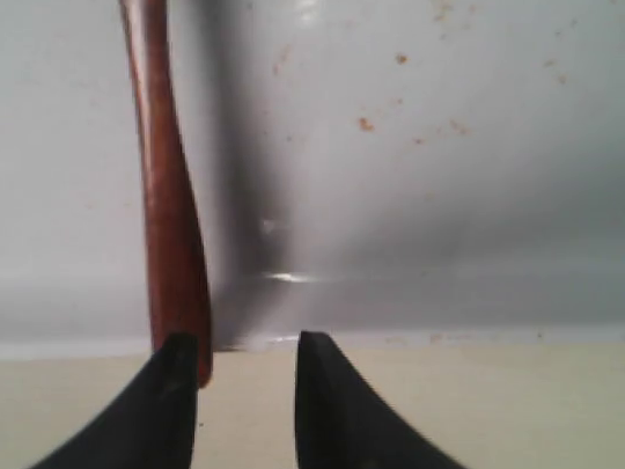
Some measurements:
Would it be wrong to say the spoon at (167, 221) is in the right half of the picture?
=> yes
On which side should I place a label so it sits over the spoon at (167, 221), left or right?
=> left
